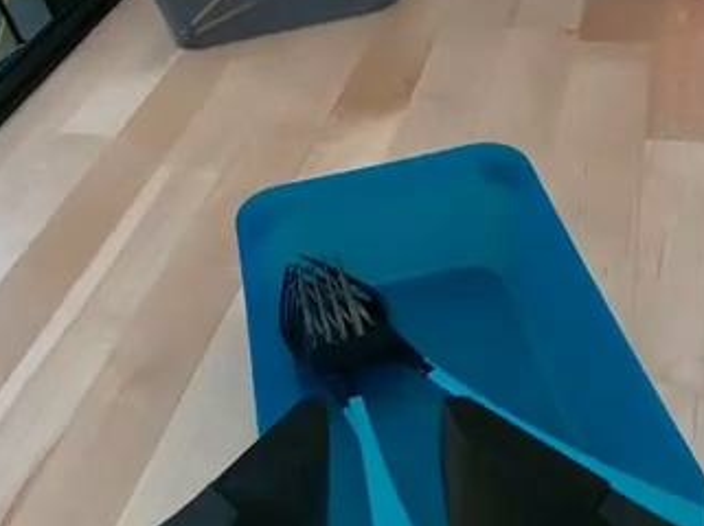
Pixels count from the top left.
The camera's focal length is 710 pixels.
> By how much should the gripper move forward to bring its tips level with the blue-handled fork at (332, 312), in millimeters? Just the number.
198
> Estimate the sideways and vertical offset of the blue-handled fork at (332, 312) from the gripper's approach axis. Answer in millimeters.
left by 4, down by 57
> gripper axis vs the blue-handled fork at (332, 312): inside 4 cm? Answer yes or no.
no
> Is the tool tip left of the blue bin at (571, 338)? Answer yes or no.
yes
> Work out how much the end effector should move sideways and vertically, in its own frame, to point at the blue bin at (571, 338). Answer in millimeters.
right by 90, down by 54
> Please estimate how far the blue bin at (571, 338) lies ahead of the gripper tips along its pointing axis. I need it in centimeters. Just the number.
16.3
